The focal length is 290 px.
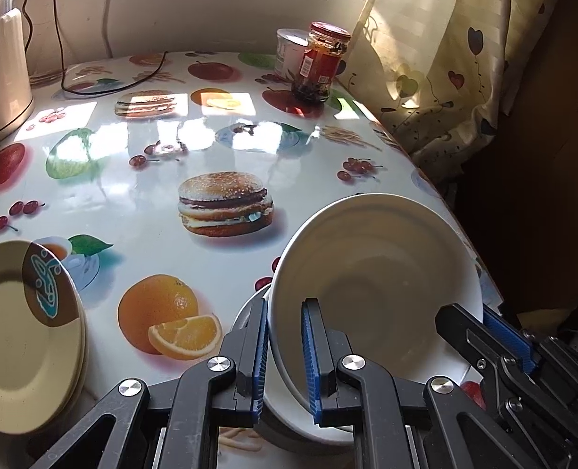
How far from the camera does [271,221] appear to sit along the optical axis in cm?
27.9

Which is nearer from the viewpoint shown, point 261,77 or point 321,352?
point 321,352

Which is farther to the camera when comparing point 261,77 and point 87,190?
point 261,77

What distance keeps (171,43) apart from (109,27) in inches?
5.71

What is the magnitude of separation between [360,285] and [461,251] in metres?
0.061

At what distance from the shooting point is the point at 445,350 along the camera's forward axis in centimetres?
13.2

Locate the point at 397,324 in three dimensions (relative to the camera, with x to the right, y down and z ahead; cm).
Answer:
(6.4, 5.3, 15.6)

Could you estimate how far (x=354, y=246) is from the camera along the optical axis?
153mm

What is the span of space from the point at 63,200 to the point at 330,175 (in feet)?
0.991

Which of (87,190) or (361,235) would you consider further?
(87,190)

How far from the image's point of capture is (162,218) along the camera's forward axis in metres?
0.247

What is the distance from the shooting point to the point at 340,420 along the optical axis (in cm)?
6.4

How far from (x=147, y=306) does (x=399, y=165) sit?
0.375 metres

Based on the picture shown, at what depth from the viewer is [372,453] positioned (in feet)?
0.150

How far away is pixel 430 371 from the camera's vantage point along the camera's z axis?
13.1 cm

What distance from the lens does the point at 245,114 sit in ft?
1.244

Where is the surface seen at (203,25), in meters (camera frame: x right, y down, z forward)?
(-0.174, -0.438, 0.469)

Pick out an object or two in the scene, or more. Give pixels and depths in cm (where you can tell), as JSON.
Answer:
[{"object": "red-lidded jar", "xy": [323, 59], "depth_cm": 38.0}, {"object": "curtain", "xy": [440, 59]}, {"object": "white bowl", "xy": [378, 276], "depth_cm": 16.0}, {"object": "black cable", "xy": [95, 93]}, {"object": "fruit-print table", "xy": [132, 205], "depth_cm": 24.6}, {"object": "white tub", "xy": [290, 52], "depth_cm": 42.9}]
